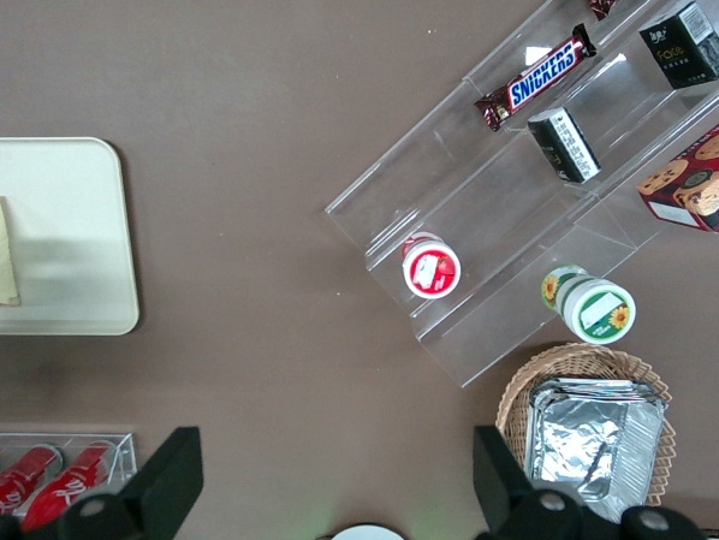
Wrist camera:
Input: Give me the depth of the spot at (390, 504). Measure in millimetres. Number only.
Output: 711
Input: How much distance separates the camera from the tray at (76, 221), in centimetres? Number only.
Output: 62.2
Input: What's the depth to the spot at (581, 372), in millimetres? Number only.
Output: 626
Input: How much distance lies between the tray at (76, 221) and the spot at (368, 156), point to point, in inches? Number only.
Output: 15.1
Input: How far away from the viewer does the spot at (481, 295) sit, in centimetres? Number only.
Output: 59.0
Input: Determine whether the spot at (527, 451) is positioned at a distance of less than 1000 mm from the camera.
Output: yes
